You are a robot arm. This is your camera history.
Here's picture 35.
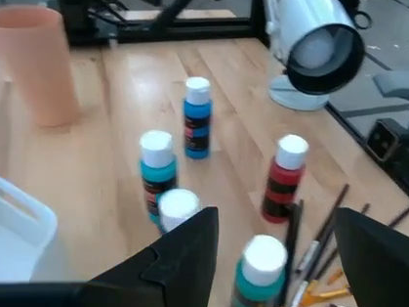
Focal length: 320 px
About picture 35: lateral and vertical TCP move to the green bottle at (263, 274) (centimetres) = 0.3 to the left, then 6.9 down
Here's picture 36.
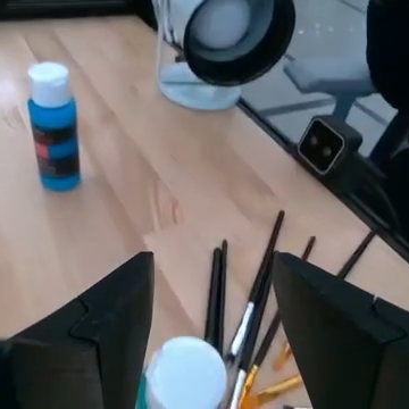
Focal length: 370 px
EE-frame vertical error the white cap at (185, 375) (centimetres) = 3.7 down
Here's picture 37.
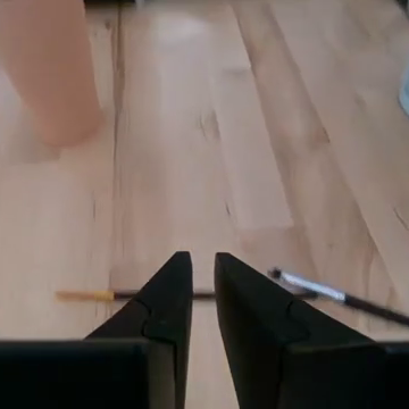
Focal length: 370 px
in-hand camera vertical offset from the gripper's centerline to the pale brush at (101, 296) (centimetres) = 8.2 down
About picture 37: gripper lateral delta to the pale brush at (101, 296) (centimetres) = 5.6 to the left
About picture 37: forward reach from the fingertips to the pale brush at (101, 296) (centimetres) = 11.1
